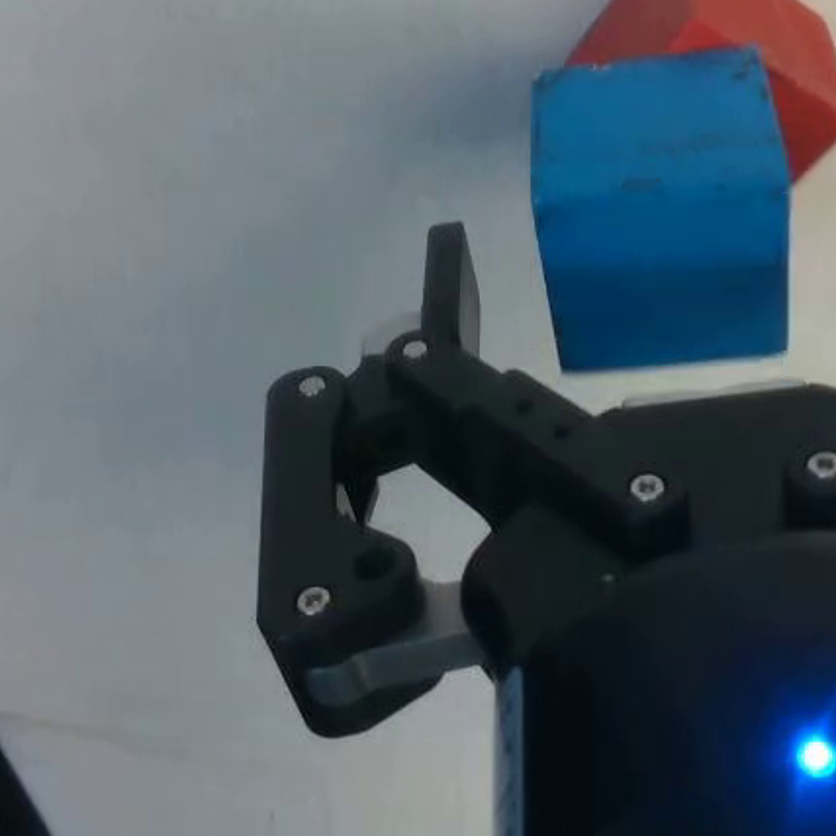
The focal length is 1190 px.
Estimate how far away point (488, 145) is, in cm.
33.4
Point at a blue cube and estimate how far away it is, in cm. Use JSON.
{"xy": [658, 161], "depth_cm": 23.0}
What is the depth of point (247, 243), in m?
0.36
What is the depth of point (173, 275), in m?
0.37
